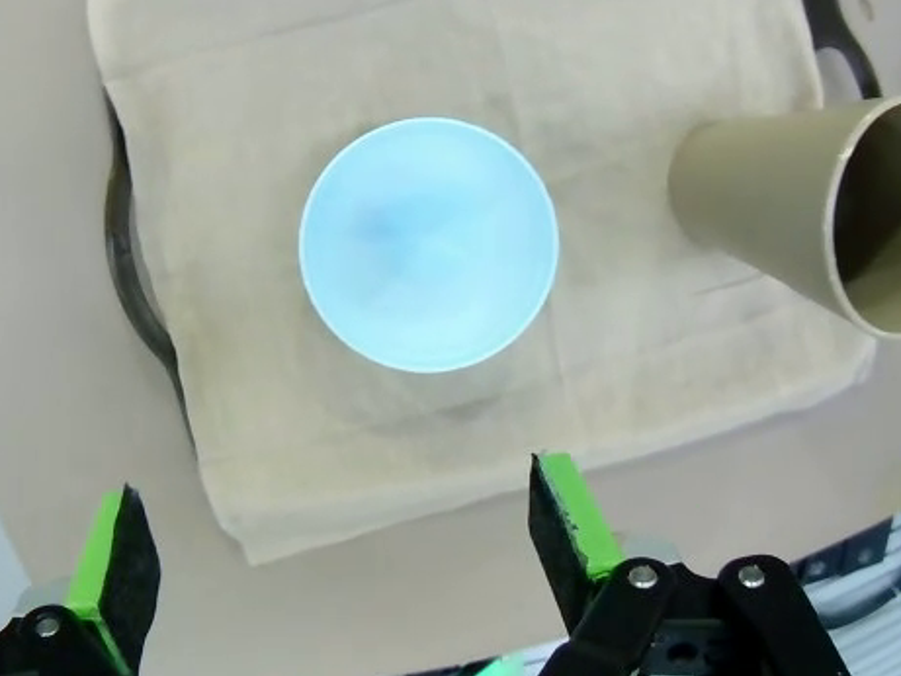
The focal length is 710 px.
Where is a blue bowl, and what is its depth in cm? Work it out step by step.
Location: (429, 225)
Edge pixels: (300, 245), (557, 245)
Size in the image = 557 - 300 = 257 px
Physical size ≈ 11.5 cm
Depth = focal length · physical size / size in the image = 710 · 11.5 / 257 = 31.8 cm
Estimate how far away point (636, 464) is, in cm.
39.1
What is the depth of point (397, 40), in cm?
34.5
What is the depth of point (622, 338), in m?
0.368
